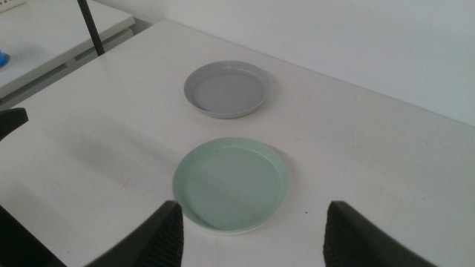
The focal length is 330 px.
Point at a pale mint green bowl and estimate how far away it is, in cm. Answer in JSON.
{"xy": [231, 184], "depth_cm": 54.2}
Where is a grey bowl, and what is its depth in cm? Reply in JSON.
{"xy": [225, 88], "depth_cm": 72.2}
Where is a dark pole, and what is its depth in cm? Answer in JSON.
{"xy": [91, 27], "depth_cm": 83.7}
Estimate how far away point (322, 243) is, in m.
0.467
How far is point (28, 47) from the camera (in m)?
0.881
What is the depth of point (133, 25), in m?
1.065
